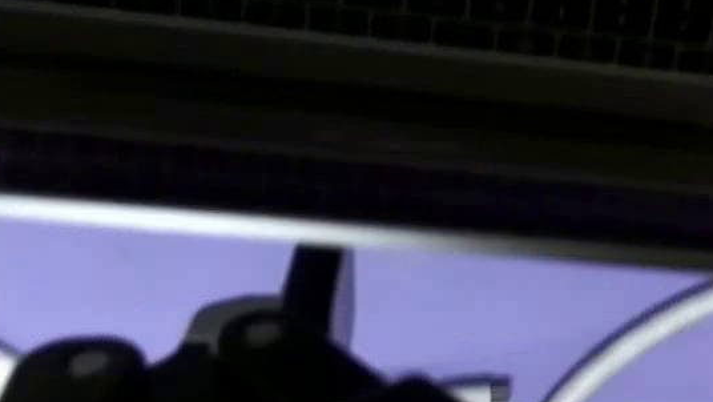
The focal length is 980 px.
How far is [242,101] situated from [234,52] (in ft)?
0.049

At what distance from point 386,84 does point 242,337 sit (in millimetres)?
185

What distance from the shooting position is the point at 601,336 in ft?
1.074

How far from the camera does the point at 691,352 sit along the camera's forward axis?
32.9cm

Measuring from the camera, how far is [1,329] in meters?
0.331

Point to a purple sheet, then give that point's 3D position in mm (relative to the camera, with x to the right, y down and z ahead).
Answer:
(500,329), at (49, 43, 327)

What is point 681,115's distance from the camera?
29.2 centimetres

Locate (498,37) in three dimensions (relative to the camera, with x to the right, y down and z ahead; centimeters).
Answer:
(4.2, -4.9, 28.6)

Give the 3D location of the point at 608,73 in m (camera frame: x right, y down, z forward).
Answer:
(0.076, -0.038, 0.288)

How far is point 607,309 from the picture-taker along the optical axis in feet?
1.064

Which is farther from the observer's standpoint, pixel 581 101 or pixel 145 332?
pixel 145 332

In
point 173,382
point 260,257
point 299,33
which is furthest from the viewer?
point 260,257

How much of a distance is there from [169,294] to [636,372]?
0.159m

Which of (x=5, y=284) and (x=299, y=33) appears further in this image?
(x=5, y=284)

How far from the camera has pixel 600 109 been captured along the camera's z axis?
0.292 metres

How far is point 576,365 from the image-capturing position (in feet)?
1.086

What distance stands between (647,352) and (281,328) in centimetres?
24.0

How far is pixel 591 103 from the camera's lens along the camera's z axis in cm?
29.2
